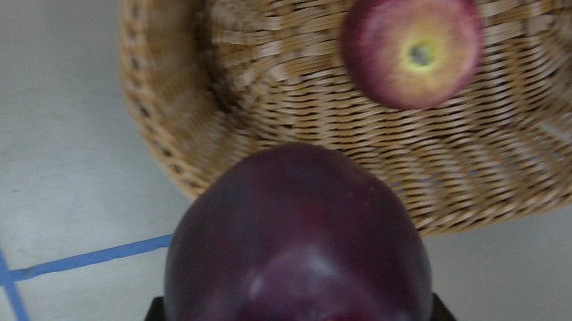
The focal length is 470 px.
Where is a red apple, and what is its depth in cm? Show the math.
Position in the image: (411, 33)
Edge pixels: (341, 41), (482, 41)
Size in pixels = 482 - 341 = 141 px
True size ~ 7.3 cm
Depth = focal length * true size / size in pixels = 470 * 7.3 / 141 = 24.3 cm
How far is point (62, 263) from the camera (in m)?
0.356
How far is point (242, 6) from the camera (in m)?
0.297
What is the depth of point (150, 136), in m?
0.259
